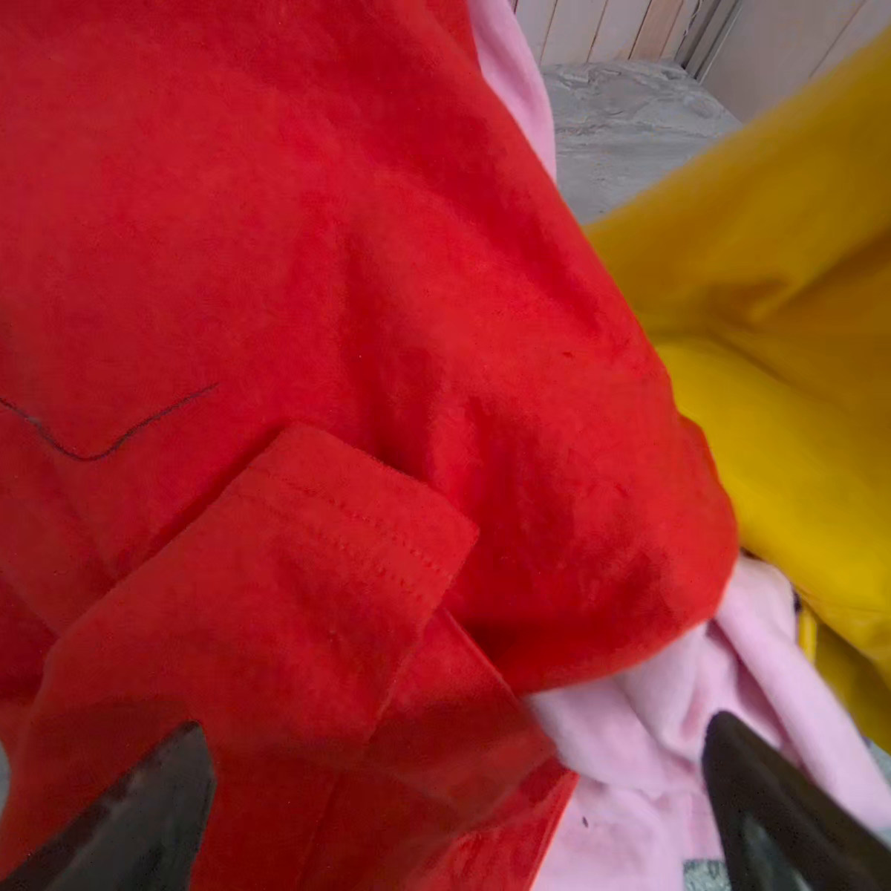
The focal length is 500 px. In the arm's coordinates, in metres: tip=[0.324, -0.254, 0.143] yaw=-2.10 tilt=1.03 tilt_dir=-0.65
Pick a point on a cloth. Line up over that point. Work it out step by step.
Cloth: at (640, 753)
Where the gripper would land: (439, 750)
Gap right in the picture: about 0.062 m
Gap up in the picture: about 0.001 m
Picture right, in the arm's axes = (cos(yaw), sin(yaw)) = (cos(-2.10), sin(-2.10)) = (-0.505, -0.863)
Picture up, in the arm's axes = (-sin(yaw), cos(yaw)) = (0.863, -0.505)
Move = gap right * picture right + gap up * picture up = 0.062 * (-0.505, -0.863) + 0.001 * (0.863, -0.505) = (-0.030, -0.054) m
New position = tip + move = (0.324, -0.254) + (-0.030, -0.054) = (0.294, -0.308) m
Distance to move = sqrt((-0.030)^2 + (-0.054)^2) = 0.062 m
Lined up already (within 0.02 m)? 0.062 >= 0.02, so no
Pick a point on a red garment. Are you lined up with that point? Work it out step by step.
Red garment: at (189, 227)
Where the gripper would land: (439, 750)
Gap right in the picture: about -0.068 m
Gap up in the picture: about 0.103 m
Picture right, in the arm's axes = (cos(yaw), sin(yaw)) = (cos(-2.10), sin(-2.10)) = (-0.505, -0.863)
Picture up, in the arm's axes = (-sin(yaw), cos(yaw)) = (0.863, -0.505)
Move = gap right * picture right + gap up * picture up = -0.068 * (-0.505, -0.863) + 0.103 * (0.863, -0.505) = (0.123, 0.007) m
New position = tip + move = (0.324, -0.254) + (0.123, 0.007) = (0.447, -0.247) m
Distance to move = sqrt(0.123^2 + 0.007^2) = 0.123 m
Lined up (within 0.02 m)? 0.123 >= 0.02, so no
